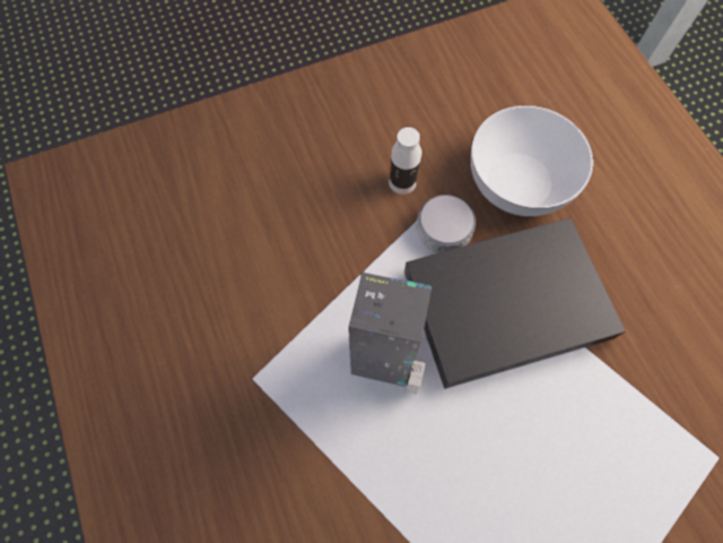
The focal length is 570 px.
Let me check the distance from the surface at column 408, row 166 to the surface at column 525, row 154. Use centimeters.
Around 22 centimetres.
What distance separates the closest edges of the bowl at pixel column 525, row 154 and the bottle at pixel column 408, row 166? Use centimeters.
Around 8 centimetres.
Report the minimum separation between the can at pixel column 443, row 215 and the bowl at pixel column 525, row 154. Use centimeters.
Around 3 centimetres.
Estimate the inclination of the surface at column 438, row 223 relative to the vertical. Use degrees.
Around 90°.
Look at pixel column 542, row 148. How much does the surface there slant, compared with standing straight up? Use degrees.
Around 45°.
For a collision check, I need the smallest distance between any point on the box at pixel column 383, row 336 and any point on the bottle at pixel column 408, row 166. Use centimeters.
Around 23 centimetres.
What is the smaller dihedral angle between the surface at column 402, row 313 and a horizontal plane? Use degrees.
Around 0°.
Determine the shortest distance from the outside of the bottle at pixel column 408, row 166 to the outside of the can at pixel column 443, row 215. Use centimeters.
Around 4 centimetres.
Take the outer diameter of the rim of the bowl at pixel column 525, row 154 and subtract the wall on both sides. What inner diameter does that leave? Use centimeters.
Around 17 centimetres.
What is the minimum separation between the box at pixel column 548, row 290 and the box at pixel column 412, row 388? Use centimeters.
Around 2 centimetres.
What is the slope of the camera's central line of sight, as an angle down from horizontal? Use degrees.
Around 68°.
